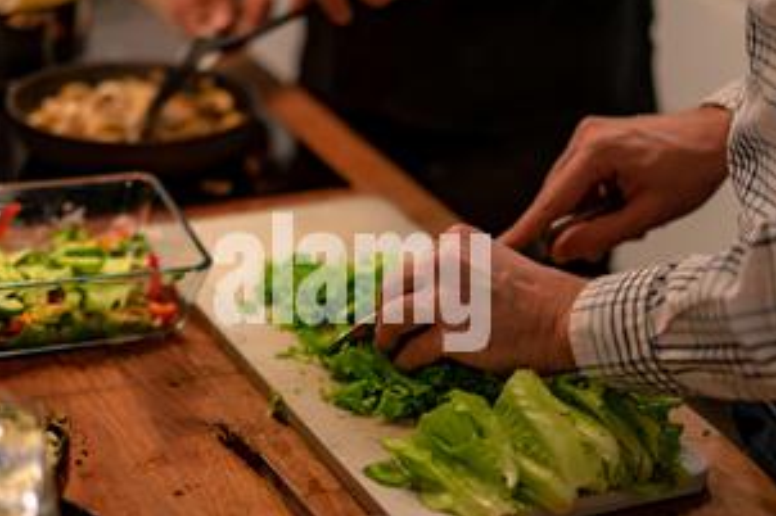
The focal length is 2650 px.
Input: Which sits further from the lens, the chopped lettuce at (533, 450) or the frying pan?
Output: the frying pan
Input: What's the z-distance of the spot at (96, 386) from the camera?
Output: approximately 2.01 m
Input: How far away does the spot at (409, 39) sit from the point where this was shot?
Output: approximately 2.72 m
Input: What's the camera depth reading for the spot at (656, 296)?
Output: approximately 1.79 m
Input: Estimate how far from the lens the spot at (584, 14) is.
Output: approximately 2.72 m
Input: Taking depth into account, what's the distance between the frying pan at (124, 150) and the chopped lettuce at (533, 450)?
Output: approximately 0.68 m
